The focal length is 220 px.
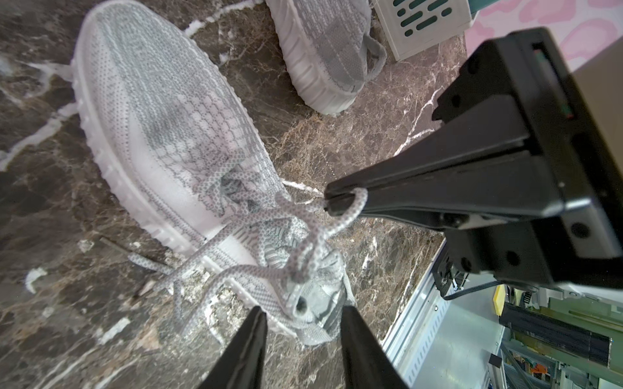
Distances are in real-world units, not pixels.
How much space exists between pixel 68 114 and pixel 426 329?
0.524 metres

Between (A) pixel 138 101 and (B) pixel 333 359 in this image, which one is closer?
(A) pixel 138 101

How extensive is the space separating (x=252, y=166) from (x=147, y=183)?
2.33 inches

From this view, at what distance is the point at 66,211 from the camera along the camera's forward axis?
4.84 inches

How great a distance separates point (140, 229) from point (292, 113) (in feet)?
0.491

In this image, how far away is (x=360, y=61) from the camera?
162mm

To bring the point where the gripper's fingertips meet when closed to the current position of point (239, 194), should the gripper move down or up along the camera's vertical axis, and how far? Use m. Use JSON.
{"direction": "up", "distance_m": 0.050}

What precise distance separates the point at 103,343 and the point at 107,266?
45 millimetres

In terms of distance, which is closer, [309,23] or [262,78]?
[309,23]

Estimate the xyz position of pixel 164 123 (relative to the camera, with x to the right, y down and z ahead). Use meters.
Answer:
(-0.080, -0.038, 0.126)

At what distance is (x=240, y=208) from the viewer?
14.2 centimetres

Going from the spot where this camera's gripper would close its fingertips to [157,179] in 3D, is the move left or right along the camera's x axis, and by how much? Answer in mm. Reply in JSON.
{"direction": "left", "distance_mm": 83}

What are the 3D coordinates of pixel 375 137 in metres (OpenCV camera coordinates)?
(0.095, -0.069, 0.287)

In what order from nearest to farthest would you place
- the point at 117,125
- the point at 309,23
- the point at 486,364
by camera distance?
1. the point at 117,125
2. the point at 309,23
3. the point at 486,364

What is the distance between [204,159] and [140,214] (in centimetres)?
4.8

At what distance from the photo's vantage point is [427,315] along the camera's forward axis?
394 millimetres

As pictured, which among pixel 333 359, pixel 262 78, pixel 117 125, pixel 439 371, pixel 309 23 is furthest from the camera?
pixel 439 371

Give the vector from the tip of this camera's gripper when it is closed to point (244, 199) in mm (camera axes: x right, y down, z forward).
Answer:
(-39, -47, 48)

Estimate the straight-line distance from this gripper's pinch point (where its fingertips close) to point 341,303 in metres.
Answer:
0.039

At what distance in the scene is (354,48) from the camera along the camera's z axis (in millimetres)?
156

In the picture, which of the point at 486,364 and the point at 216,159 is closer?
the point at 216,159

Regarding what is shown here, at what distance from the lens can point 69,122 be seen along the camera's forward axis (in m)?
0.122

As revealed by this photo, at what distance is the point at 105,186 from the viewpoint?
0.434ft

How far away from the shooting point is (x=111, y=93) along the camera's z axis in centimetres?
11.2

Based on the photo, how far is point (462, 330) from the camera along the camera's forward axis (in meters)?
0.508

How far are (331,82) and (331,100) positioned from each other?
0.016 m

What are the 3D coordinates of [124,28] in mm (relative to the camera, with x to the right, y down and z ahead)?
(-94, -81, 113)
